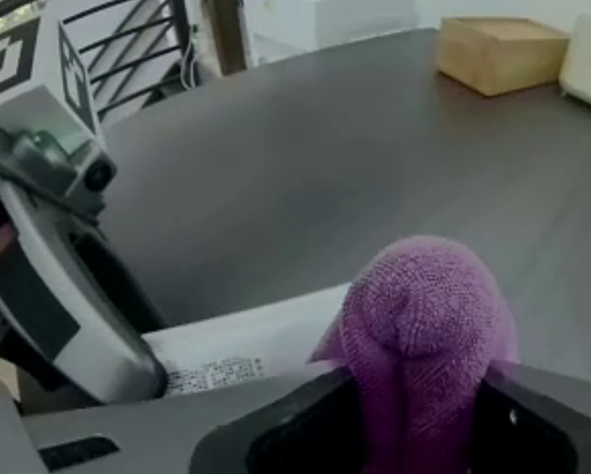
<question>Between the bunched purple cloth near (419, 342) and the point at (246, 123), how much farther out is the latter, in millimeters?</question>
<answer>approx. 270 millimeters</answer>
<question>Please compute the straight-line distance between the bunched purple cloth near (419, 342) and the point at (246, 123). Use millimeters.</question>
<answer>approx. 325 millimeters</answer>
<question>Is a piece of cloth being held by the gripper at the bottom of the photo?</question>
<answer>Yes, the gripper is holding a piece of cloth.</answer>
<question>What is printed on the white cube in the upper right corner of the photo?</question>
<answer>The white cube is in the upper left corner rather than the upper right, and it bears black square markings.</answer>
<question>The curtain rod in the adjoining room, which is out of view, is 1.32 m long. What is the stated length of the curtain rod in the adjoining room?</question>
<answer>The stated length of the curtain rod is 1.32 m.</answer>
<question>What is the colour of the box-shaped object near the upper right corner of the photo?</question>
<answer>Light brown</answer>
<question>Which has the larger distance to the camera, the point at (366, 416) or the point at (155, 216)?</question>
<answer>the point at (155, 216)</answer>
<question>distance from camera to the point at (561, 316), in millimeters?</question>
<answer>approx. 142 millimeters</answer>
